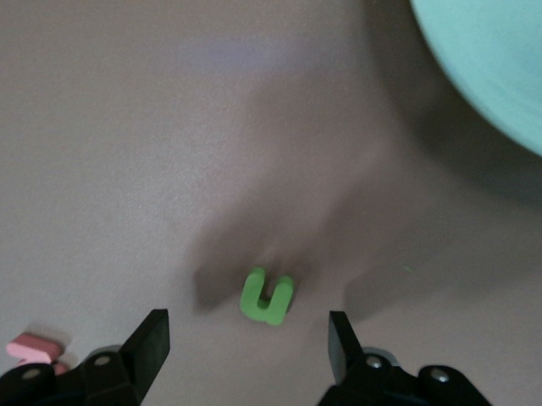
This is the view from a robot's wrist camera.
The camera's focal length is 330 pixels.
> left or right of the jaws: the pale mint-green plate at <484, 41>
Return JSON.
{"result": "right"}
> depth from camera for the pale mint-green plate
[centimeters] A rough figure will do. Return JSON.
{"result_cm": 12}
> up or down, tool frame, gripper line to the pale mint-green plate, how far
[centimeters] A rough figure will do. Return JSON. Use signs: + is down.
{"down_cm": -12}
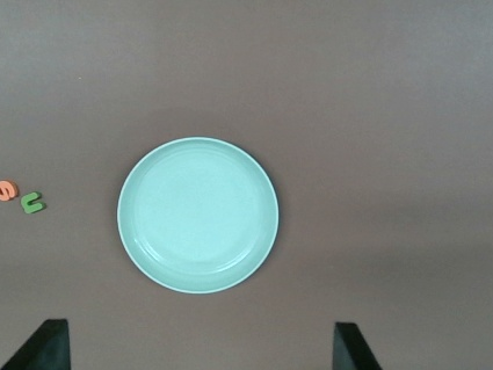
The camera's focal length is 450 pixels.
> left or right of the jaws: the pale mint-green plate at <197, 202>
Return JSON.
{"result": "left"}
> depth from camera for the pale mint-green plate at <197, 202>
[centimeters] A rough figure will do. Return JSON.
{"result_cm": 57}
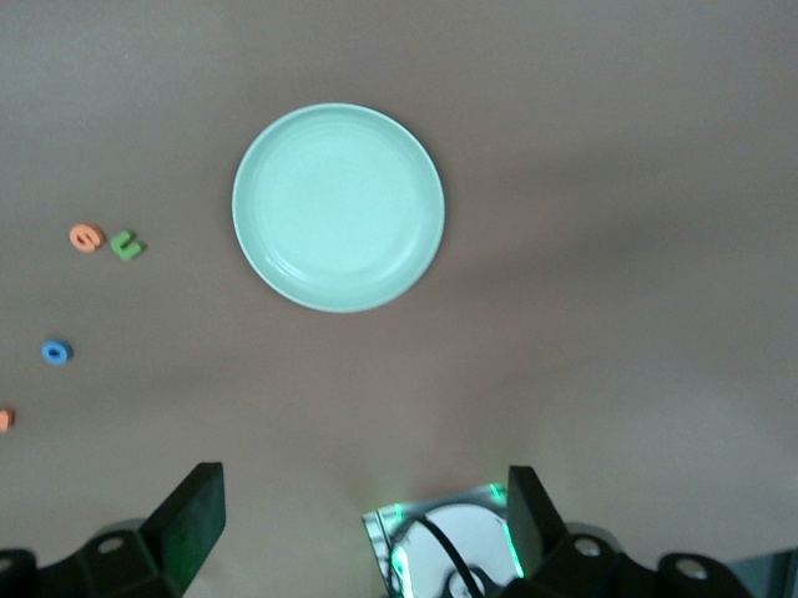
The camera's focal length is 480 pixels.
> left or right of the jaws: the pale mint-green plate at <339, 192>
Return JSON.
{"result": "left"}
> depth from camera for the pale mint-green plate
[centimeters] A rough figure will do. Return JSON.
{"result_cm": 47}
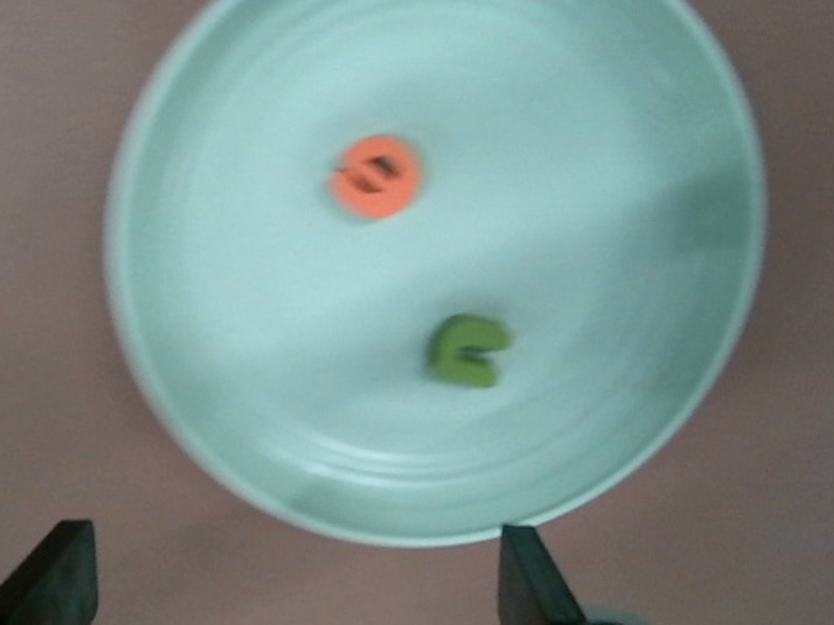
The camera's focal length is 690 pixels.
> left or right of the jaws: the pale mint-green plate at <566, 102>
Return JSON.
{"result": "right"}
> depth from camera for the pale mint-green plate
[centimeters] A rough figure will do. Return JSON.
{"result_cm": 21}
